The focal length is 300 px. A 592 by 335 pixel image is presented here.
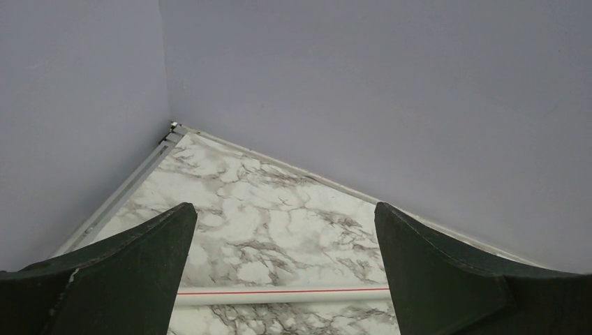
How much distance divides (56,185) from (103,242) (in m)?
0.47

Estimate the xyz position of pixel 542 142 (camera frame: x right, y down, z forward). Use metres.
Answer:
(0.401, -0.047, 0.491)

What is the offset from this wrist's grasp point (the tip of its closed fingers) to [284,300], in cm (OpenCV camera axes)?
(-1.6, 19.0, 33.9)

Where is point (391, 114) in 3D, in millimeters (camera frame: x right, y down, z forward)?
(165, -101, 538)

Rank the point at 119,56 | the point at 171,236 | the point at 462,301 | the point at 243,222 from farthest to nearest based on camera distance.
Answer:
the point at 243,222, the point at 119,56, the point at 171,236, the point at 462,301

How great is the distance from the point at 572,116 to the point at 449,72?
0.633 ft

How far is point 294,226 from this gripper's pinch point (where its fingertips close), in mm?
451

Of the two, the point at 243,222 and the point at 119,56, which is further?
the point at 243,222

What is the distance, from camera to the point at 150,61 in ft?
1.82

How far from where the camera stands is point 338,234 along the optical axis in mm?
604

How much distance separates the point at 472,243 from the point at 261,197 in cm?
48.5

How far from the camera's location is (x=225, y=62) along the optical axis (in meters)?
0.56

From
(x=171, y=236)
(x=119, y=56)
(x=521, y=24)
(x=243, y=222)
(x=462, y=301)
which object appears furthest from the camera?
(x=243, y=222)

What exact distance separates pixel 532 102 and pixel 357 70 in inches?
10.56

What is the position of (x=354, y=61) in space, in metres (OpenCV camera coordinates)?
(0.091, -0.179, 0.489)

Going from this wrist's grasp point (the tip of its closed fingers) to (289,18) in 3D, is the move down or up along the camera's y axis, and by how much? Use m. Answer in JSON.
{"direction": "up", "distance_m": 0.258}

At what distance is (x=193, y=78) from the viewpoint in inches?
24.00

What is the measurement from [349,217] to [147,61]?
494mm

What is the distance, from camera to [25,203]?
40.8 centimetres

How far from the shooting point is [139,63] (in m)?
0.53

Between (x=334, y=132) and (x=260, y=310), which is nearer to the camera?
(x=260, y=310)

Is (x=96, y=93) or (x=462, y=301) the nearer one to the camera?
(x=462, y=301)

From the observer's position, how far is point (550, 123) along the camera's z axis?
0.47 meters

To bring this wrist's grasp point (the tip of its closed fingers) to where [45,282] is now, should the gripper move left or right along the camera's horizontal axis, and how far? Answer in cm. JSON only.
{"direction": "left", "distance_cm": 4.3}

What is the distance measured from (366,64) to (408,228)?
431 mm

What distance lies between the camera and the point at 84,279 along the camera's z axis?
0.230ft

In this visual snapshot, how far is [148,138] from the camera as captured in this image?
2.128ft
